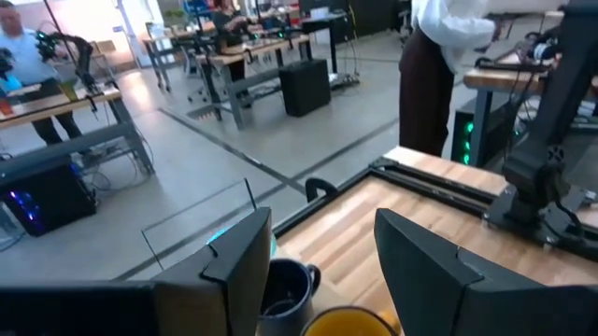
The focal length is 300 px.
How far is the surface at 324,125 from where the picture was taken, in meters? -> Roughly 3.358 meters.
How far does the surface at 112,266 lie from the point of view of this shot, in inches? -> Roughly 80.2 inches.
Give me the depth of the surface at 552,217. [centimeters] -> Roughly 57.0 centimeters.
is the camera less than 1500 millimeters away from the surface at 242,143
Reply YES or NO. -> NO.
